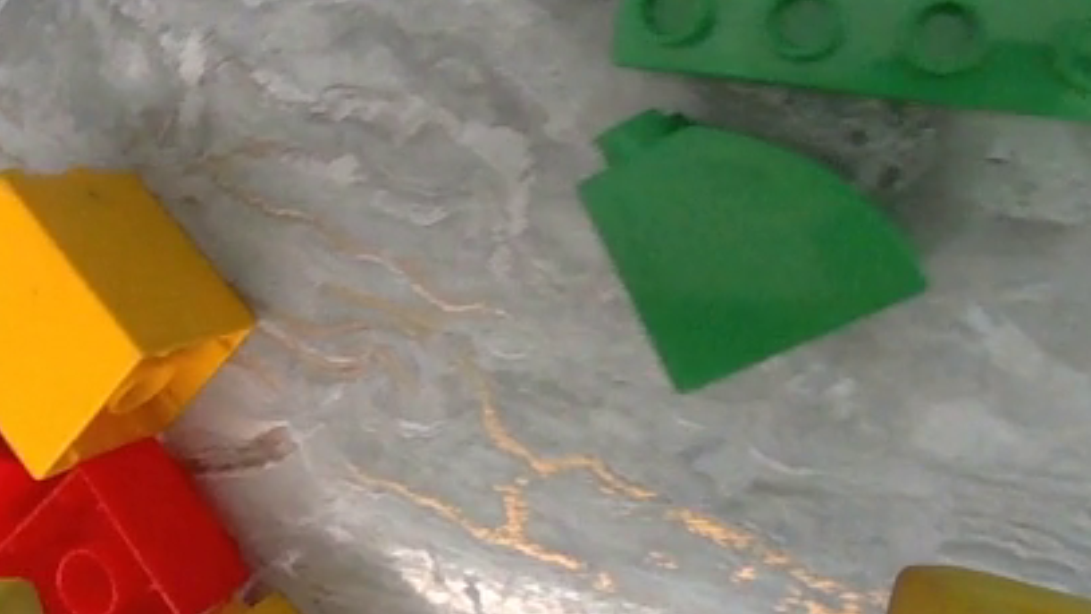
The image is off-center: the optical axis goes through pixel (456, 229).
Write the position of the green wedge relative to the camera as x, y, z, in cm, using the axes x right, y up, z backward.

(3.2, -0.2, -12.2)

